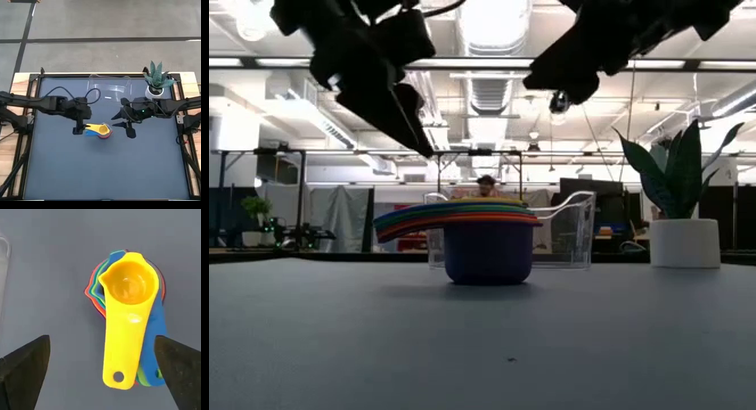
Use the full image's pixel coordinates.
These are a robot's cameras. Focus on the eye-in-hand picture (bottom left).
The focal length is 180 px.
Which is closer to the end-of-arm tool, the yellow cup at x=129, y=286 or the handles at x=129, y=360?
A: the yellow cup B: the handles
B: the handles
